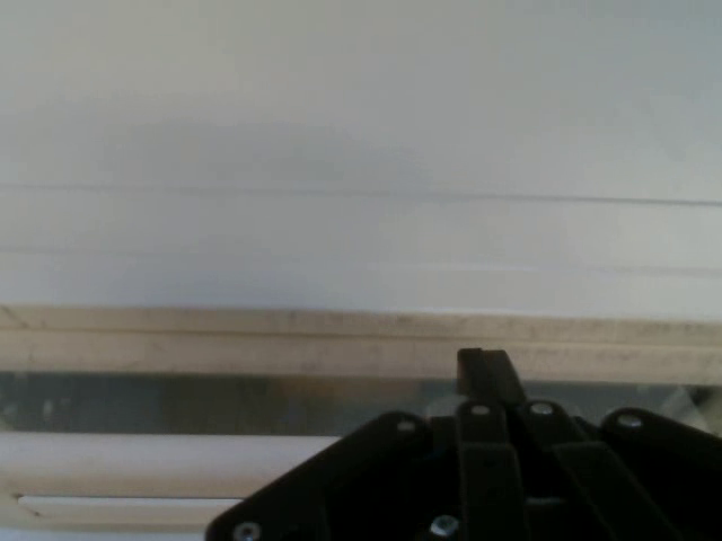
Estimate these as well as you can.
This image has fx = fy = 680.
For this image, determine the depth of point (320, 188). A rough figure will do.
Maybe 28 centimetres.
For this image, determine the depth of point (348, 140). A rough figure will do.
Maybe 30 centimetres.
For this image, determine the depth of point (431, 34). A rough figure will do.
Maybe 34 centimetres.
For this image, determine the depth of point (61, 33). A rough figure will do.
Maybe 32 centimetres.
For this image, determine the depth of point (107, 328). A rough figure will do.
Maybe 25 centimetres.
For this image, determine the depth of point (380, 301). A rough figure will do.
Maybe 25 centimetres.
